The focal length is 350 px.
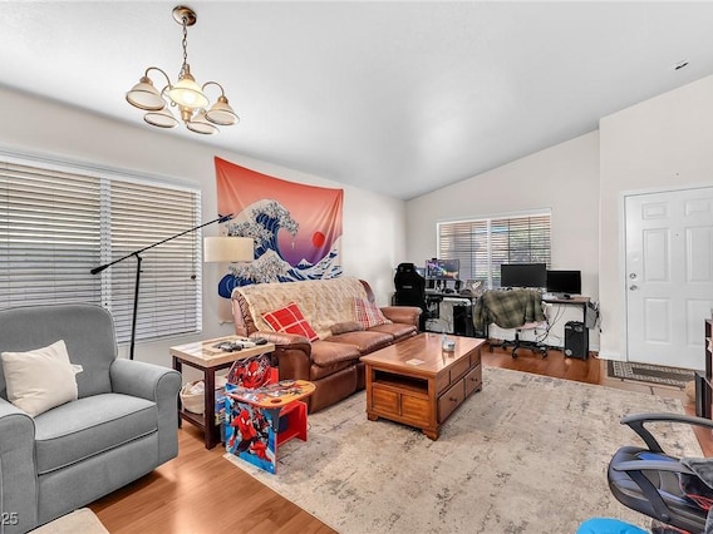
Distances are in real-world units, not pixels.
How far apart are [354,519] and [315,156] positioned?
341 centimetres

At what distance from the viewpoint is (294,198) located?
423cm

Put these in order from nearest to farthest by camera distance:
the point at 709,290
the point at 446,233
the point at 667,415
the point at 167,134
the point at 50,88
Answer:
1. the point at 667,415
2. the point at 50,88
3. the point at 167,134
4. the point at 709,290
5. the point at 446,233

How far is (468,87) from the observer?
9.94 feet

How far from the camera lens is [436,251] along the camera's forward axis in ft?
20.2

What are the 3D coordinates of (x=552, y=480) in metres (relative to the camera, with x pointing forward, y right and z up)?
(1.94, 1.07, -1.17)

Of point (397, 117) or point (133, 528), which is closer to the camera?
point (133, 528)

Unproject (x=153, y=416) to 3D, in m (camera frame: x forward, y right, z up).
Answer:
(1.93, -1.13, -0.84)

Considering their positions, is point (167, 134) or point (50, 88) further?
point (167, 134)

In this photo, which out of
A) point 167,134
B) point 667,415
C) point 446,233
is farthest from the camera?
point 446,233

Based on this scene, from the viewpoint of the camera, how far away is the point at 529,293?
439 centimetres

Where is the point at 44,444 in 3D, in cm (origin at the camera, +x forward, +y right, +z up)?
(153, -139, -79)

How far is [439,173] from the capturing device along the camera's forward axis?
17.4ft

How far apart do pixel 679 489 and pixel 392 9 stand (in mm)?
2545

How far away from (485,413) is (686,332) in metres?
2.83

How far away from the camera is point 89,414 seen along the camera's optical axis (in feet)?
5.76

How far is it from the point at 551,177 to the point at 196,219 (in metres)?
4.64

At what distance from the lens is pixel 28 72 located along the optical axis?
2.08 meters

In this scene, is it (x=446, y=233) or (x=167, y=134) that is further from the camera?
(x=446, y=233)

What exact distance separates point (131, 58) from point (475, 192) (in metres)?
4.85

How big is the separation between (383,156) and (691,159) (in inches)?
129

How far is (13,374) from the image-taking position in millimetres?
1772

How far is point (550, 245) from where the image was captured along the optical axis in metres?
5.00
